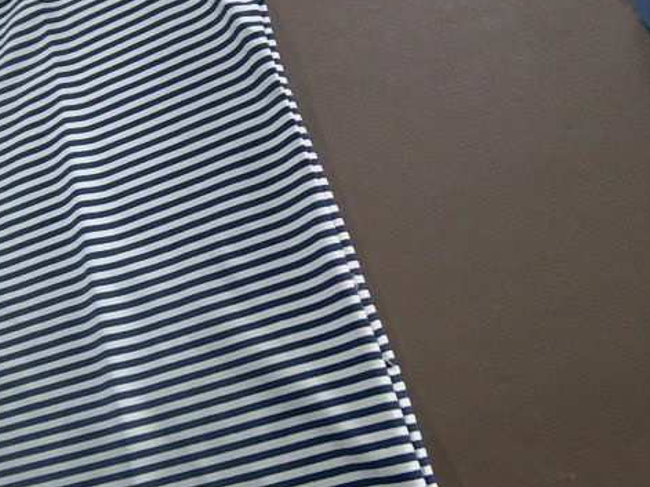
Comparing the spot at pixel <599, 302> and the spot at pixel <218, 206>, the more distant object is the spot at pixel <218, 206>.
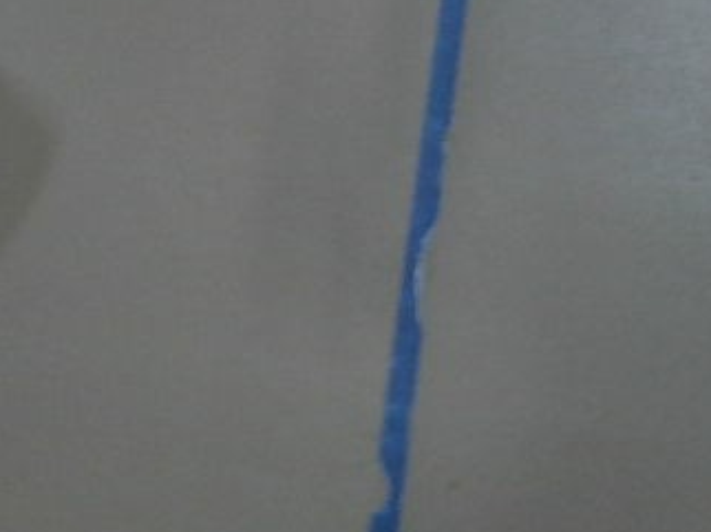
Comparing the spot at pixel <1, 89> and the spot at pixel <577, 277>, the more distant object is the spot at pixel <1, 89>.
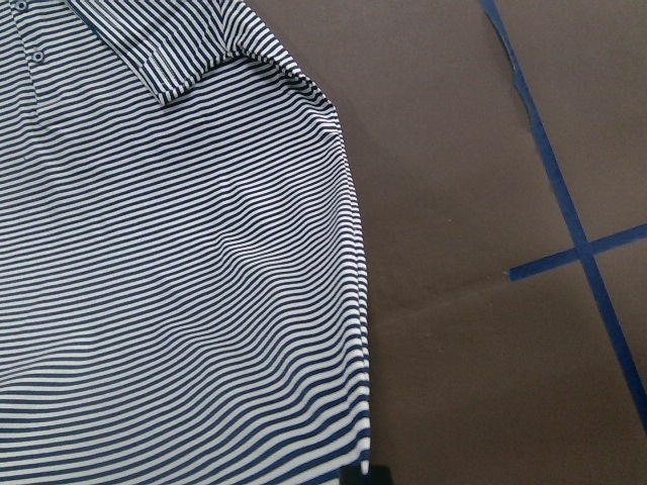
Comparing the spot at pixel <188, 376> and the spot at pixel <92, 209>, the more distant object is the spot at pixel <92, 209>.
